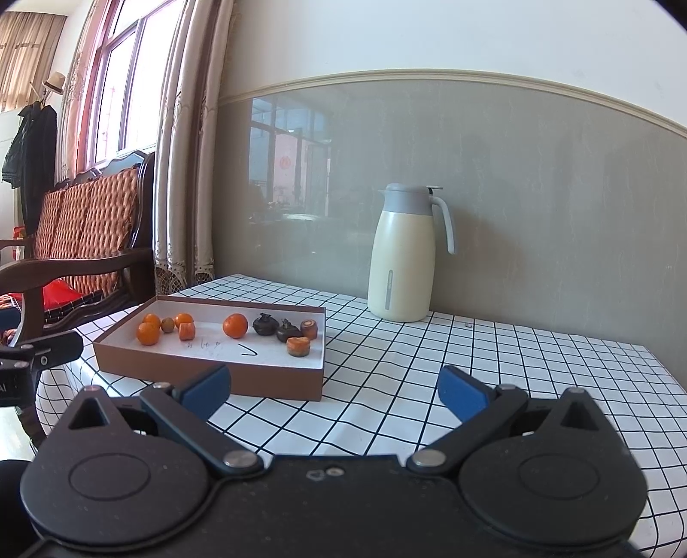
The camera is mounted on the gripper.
<question>Could you tell me how far apart pixel (353, 388) and pixel (299, 201) really are? Write numbers in words.</question>
<answer>Fifty-seven centimetres</answer>
<question>need distance pixel (368, 306) to pixel (115, 273)
Write numbers in words.</question>
<answer>Eighty-five centimetres</answer>
<question>Tell me if pixel (579, 211) is nearer to the camera than 110 centimetres.</question>
<answer>Yep</answer>
<question>Please identify which of pixel (115, 273) and pixel (80, 165) is nearest the camera.</question>
<answer>Pixel (115, 273)</answer>
<question>I need to know: is pixel (299, 201) nearer the camera than pixel (368, 306) is?</question>
<answer>Nope</answer>
<question>Given 20 centimetres, is pixel (353, 388) nearer the camera than that?</question>
<answer>Nope</answer>
<question>What's the distance from my viewpoint to pixel (292, 215)? Write numbers in words.</question>
<answer>Eighty-four centimetres</answer>
<question>how far is it pixel (292, 215) to pixel (80, 165)
Write numbers in words.</question>
<answer>One hundred eighty-two centimetres</answer>
